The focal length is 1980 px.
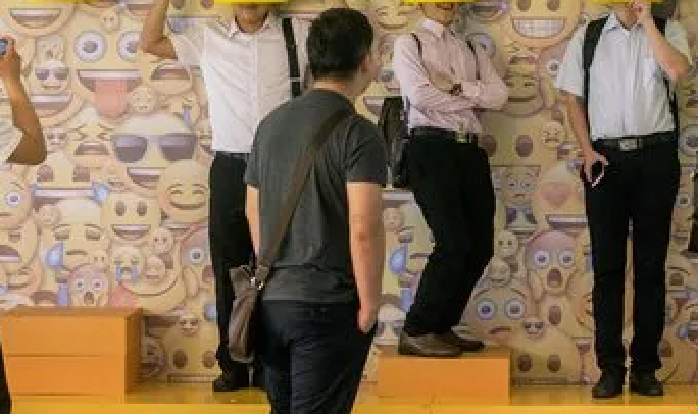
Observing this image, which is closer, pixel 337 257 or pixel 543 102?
pixel 337 257

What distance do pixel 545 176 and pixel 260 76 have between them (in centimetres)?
137

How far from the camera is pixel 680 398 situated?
827cm

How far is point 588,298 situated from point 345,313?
3381 millimetres

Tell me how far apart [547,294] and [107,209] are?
6.50 ft

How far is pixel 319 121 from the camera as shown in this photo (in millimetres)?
5518

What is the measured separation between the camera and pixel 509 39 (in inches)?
342

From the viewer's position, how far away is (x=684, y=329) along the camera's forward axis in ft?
28.8

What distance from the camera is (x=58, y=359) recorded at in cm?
830

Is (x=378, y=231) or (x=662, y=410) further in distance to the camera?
(x=662, y=410)

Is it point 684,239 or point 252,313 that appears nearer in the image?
point 252,313

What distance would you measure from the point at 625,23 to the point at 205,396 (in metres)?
2.36

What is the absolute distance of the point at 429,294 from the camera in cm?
831

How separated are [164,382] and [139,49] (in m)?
1.46

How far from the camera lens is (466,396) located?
827 cm

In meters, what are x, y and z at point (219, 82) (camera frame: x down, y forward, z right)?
(-0.52, 8.35, -0.54)

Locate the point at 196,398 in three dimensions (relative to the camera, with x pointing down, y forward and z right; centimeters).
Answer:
(79, 825, -63)

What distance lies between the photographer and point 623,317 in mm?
8433

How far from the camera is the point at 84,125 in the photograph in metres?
8.75

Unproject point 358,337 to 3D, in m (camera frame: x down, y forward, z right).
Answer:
(0.37, 5.58, 0.03)

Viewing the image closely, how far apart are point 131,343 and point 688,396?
7.79ft
